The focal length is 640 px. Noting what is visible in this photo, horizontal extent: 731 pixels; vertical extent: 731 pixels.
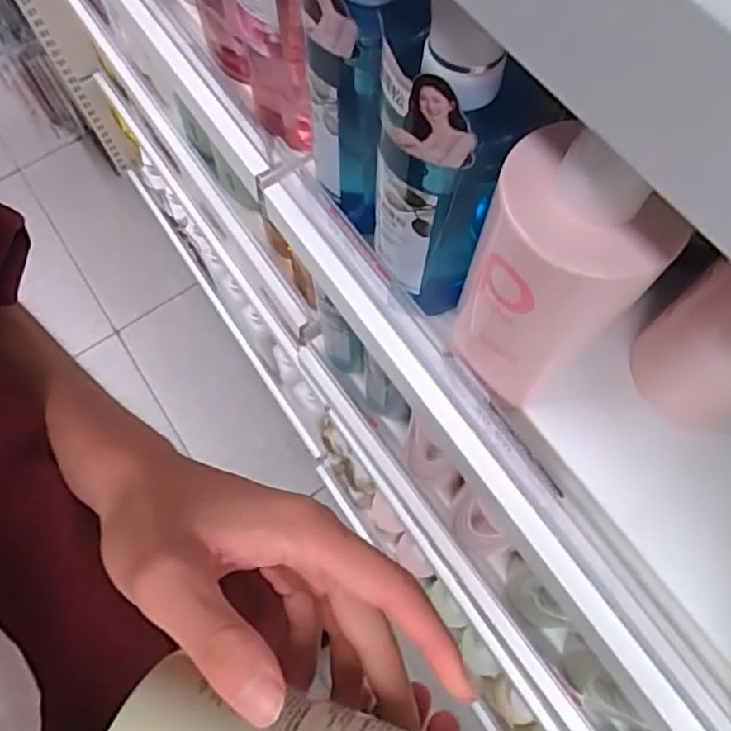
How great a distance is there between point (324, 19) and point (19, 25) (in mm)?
1249

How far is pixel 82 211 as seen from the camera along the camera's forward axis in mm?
1670

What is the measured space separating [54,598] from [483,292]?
9.61 inches

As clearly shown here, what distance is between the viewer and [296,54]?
1.359 ft

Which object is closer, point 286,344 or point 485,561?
point 485,561

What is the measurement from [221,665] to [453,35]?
0.791 ft

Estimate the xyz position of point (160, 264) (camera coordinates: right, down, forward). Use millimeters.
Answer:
(-512, -255, 1591)

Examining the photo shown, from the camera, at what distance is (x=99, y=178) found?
166.8 cm

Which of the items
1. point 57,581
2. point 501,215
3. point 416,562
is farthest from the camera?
point 416,562

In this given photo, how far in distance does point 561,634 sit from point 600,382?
306 mm

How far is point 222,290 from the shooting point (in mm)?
1277

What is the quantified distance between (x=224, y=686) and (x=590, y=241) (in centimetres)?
20.4

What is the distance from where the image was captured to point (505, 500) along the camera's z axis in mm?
409

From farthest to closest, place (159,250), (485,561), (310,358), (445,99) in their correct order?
(159,250) → (310,358) → (485,561) → (445,99)

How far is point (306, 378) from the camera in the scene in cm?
114.4

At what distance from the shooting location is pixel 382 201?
1.091 feet

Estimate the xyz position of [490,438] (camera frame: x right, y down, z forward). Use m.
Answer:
(0.075, 0.043, 0.394)

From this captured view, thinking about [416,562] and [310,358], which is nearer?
[310,358]

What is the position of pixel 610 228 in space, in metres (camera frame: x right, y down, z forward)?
(0.097, -0.054, 0.249)

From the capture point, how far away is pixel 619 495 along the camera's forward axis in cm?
45.7

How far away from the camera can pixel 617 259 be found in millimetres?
244

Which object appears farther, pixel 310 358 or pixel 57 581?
pixel 310 358

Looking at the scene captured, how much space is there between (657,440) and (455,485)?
10.45 inches
